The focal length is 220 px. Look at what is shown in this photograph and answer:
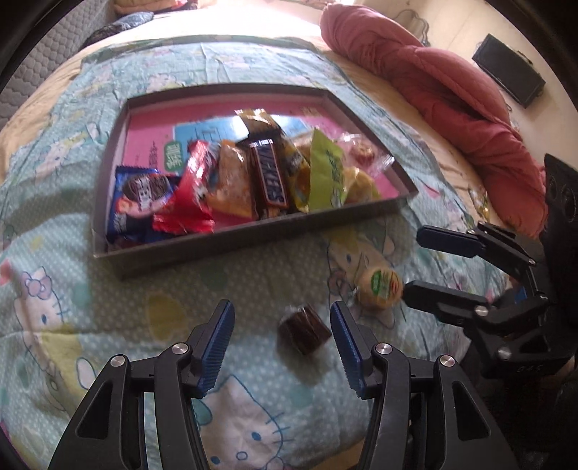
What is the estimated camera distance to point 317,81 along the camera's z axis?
37.3cm

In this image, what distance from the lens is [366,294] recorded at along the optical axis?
16.0 cm

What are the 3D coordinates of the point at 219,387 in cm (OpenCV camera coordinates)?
(-4.1, 8.8, 11.6)

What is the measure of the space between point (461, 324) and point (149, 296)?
19.1 centimetres

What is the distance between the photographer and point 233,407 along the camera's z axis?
0.111 metres

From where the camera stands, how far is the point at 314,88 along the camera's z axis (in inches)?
11.03

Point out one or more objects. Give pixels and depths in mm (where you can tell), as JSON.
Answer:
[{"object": "quilt", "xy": [54, 253]}, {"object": "dark wrapped chocolate", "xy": [304, 333], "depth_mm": 135}, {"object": "tray", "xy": [231, 240], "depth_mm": 144}]

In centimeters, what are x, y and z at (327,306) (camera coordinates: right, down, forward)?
(3.3, 4.4, 16.4)

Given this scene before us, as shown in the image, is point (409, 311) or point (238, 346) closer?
point (238, 346)

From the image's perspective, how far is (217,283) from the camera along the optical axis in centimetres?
14.8

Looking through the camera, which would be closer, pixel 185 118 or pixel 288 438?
pixel 288 438

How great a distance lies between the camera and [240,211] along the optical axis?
164 mm

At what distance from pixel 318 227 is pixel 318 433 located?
0.161m

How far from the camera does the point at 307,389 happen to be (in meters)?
0.129

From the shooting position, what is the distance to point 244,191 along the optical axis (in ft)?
0.544

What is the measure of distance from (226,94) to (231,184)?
18.2 cm

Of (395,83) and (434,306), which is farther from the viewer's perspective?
(395,83)

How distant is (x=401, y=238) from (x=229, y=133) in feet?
0.724
